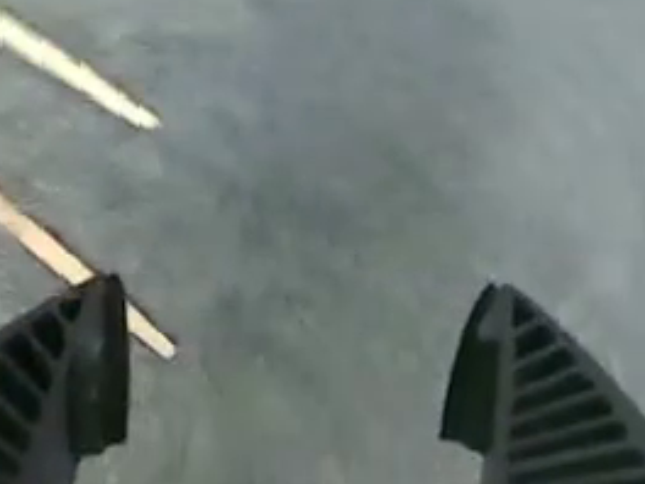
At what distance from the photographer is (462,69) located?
13.69 inches

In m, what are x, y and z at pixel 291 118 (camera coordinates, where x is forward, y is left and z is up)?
(0.317, 0.008, 0.035)

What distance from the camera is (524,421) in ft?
0.368

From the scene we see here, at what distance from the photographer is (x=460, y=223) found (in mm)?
342

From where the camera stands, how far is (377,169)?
329mm

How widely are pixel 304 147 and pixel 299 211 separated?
1.9 centimetres

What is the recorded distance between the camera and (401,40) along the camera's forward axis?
1.108 feet

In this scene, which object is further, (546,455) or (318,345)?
(318,345)

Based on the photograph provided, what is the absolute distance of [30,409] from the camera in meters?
0.112

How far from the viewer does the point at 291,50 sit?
1.044ft

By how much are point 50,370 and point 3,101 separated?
0.569 feet

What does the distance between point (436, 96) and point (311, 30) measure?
1.80 inches

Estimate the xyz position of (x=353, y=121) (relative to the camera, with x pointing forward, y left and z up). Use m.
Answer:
(0.326, -0.009, 0.035)

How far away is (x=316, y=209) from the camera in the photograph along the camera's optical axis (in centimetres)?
31.8

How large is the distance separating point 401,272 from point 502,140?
0.056 m

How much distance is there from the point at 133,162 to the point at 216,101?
31 millimetres

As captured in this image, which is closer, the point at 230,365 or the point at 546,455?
the point at 546,455

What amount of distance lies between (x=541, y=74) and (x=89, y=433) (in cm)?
27.0

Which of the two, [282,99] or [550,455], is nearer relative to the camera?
[550,455]

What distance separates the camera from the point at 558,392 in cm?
11.6

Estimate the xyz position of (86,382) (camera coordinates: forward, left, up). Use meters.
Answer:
(0.120, 0.026, -0.015)
